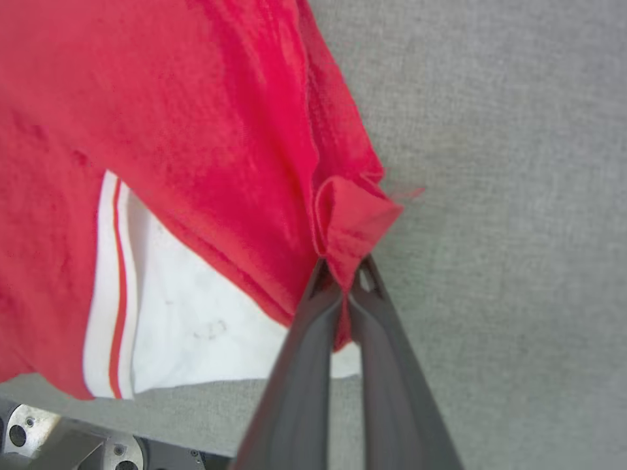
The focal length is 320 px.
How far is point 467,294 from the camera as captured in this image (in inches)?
5.13

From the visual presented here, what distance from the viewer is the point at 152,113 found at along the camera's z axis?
0.406 ft

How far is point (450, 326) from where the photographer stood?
0.132 metres

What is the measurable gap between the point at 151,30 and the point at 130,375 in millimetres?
139

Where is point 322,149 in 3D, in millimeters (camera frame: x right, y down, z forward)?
(4, -32, 119)

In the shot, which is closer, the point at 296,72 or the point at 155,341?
the point at 296,72

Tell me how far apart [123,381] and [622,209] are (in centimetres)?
22.5

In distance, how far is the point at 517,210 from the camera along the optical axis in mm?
124

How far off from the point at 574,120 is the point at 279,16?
0.123 meters

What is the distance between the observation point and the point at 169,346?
13.7cm

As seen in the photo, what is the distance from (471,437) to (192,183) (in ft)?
0.532

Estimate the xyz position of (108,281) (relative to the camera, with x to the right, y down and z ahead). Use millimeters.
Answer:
(-82, 19, 133)

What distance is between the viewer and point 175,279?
0.132 m

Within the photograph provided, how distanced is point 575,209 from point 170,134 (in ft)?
0.542

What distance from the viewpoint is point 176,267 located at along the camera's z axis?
5.18 inches

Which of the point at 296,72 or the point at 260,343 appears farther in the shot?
the point at 260,343

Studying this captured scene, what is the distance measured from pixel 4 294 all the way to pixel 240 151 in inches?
4.59

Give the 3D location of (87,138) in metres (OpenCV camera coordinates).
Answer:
(-0.086, -0.037, 0.126)

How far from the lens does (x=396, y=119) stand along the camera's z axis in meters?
0.123

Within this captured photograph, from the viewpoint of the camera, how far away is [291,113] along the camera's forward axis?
0.118m
